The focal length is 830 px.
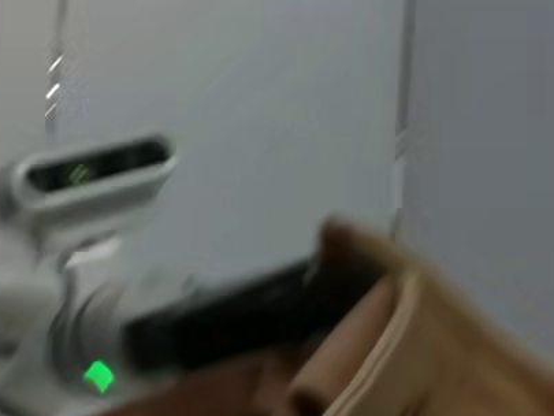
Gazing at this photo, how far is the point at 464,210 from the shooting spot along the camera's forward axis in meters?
0.870

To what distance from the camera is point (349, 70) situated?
3.178ft

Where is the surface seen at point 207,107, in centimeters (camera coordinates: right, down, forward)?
(-7.6, -11.0, 89.8)

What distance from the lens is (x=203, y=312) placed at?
0.276 metres

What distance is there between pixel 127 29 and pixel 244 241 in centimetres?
25.9

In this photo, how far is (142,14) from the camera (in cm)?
87.1

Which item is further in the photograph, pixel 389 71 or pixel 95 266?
pixel 389 71

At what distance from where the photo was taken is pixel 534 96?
2.605 feet

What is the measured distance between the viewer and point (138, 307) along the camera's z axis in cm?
33.6

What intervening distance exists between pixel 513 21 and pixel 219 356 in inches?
26.02

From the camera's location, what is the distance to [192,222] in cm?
88.8

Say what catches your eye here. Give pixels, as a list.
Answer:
- bag [442,405]

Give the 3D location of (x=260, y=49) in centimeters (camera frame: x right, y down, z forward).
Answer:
(-1.8, -17.7, 92.4)

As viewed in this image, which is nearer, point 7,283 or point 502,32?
point 7,283

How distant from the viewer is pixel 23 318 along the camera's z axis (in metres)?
0.440

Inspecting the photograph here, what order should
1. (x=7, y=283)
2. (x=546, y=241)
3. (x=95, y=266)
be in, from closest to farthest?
1. (x=95, y=266)
2. (x=7, y=283)
3. (x=546, y=241)

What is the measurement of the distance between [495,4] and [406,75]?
0.507ft

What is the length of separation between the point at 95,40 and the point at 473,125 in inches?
15.90
